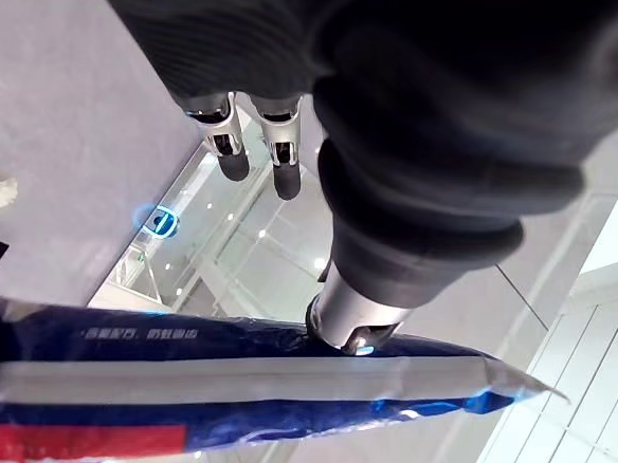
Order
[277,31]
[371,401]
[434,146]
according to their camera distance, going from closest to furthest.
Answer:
[434,146], [277,31], [371,401]

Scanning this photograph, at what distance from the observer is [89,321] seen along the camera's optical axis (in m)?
0.11

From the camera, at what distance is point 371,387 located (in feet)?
0.34

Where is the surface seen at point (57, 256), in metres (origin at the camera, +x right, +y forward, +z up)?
(-0.382, 0.510, -0.039)

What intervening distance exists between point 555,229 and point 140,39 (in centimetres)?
109.7

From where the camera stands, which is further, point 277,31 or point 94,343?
point 94,343

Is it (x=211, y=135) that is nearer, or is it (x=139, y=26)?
(x=139, y=26)

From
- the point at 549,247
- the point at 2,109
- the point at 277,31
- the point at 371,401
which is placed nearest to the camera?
the point at 277,31

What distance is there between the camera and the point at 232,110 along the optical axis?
137 millimetres

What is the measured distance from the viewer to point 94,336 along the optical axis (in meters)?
0.11

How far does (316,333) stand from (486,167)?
7.5 cm

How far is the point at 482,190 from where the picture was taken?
6.4 centimetres

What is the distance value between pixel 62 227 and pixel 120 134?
0.539 ft

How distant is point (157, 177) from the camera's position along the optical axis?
553 mm

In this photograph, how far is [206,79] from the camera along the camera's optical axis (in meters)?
0.11

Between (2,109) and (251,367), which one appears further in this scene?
(2,109)

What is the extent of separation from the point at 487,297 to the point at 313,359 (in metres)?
0.95

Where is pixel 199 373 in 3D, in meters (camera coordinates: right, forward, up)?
(-0.035, 0.104, -0.046)

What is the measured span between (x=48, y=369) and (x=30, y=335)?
11 mm

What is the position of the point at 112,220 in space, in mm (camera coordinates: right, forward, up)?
(-315, 536, 17)

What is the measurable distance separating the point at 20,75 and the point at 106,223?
220 mm

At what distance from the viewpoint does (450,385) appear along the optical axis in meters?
0.11

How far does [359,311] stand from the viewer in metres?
0.10
